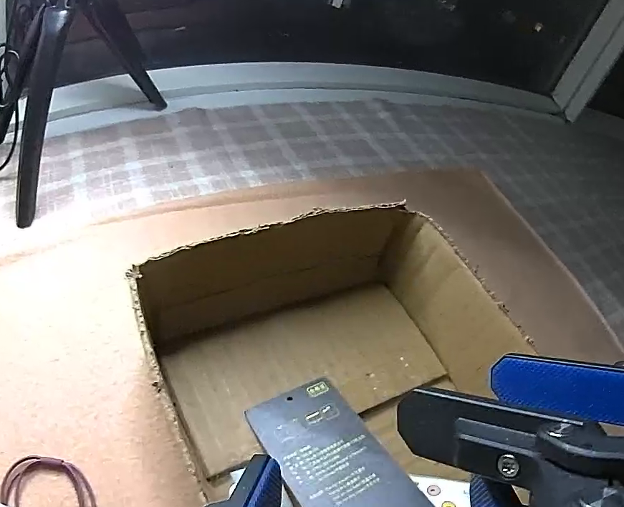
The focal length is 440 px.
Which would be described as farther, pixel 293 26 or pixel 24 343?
pixel 293 26

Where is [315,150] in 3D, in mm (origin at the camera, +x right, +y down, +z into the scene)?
(2, -96, 405)

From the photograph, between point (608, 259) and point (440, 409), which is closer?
point (440, 409)

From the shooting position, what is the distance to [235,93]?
45.6 centimetres

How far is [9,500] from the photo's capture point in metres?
0.155

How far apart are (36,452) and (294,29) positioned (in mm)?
468

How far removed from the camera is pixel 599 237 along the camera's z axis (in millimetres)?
439

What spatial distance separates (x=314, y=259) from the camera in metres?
0.251

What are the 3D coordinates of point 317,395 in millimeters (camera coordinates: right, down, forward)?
(2, 72, 216)

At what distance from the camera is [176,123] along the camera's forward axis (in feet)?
1.303

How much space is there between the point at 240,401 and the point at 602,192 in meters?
0.579

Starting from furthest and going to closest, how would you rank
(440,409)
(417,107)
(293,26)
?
(417,107), (293,26), (440,409)

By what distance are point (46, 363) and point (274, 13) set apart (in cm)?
40.7

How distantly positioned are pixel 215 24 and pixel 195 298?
1.112 ft

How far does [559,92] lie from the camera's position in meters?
0.704

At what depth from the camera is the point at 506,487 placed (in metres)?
0.087

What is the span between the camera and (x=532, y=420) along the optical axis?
0.082m

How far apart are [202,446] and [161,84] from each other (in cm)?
36.5

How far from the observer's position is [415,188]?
1.284ft

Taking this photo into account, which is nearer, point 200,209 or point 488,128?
point 200,209

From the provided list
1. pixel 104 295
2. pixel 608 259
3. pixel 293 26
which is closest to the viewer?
pixel 104 295

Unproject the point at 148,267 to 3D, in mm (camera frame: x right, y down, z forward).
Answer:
(-75, 3, 193)

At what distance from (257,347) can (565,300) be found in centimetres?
26.6
